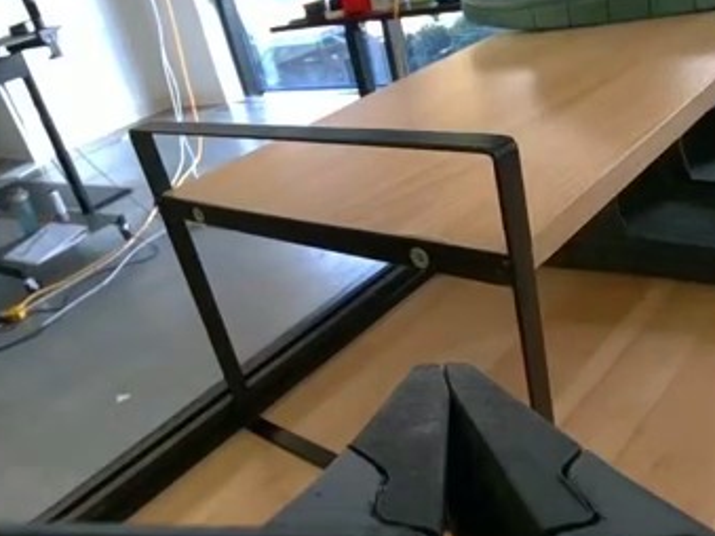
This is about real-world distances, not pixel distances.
If I drew a straight line from pixel (568, 269) to pixel (587, 427), how long would it be? Tell me briefly.
Roughly 0.5 feet.
What depth would a depth sensor at the camera report for pixel (443, 11)? Tell me briefly.
Approximately 7.2 feet.
What's farther from the viewpoint: pixel (93, 353) or pixel (587, 427)? Tell me briefly.
My answer is pixel (93, 353).
Given pixel (568, 269) and pixel (155, 17), return the one farther from the camera. Tell me briefly.
I'd go with pixel (155, 17).
